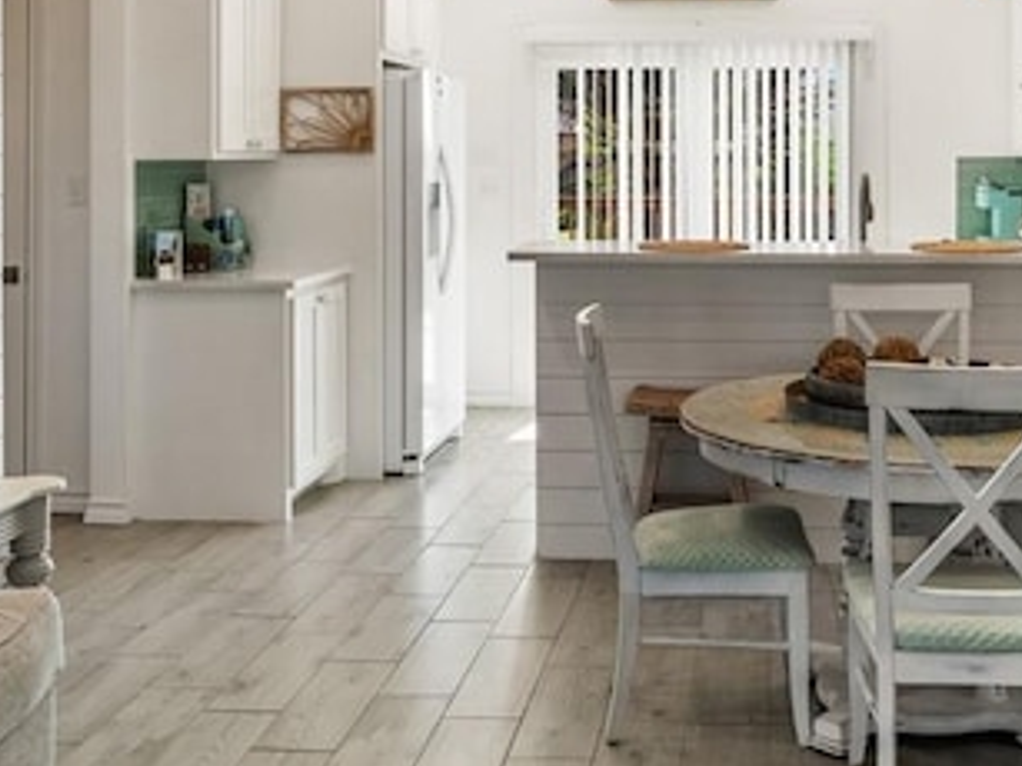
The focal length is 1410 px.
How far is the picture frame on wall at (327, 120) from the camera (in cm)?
601.2
